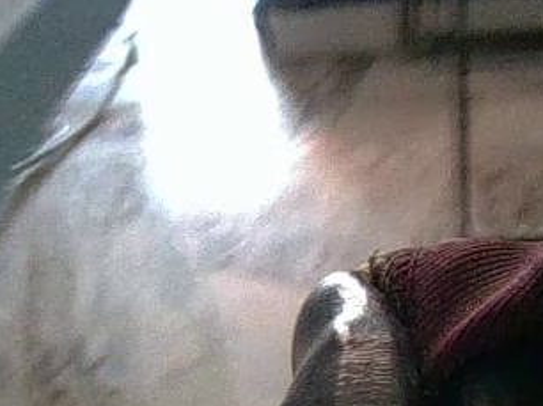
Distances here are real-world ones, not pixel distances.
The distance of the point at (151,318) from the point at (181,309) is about 1.8 inches.
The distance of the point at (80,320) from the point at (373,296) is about 43.3 inches.
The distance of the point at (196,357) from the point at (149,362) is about 2.6 inches.
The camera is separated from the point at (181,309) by 44.2 inches.
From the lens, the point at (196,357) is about 40.9 inches away.
